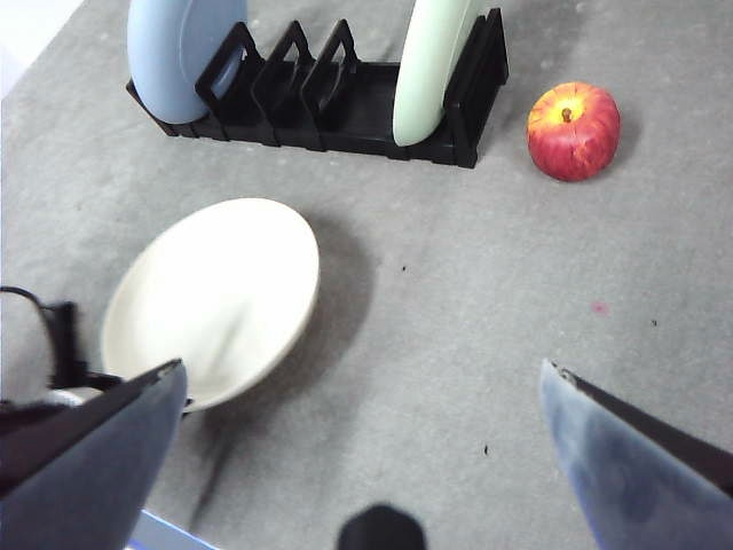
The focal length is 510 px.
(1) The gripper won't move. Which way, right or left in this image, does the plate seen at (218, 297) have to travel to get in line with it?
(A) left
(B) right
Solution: (B) right
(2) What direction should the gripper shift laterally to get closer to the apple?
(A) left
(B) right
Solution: (B) right
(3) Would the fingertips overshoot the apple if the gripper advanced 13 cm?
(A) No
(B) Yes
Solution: (A) No
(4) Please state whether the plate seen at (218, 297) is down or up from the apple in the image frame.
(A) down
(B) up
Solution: (A) down
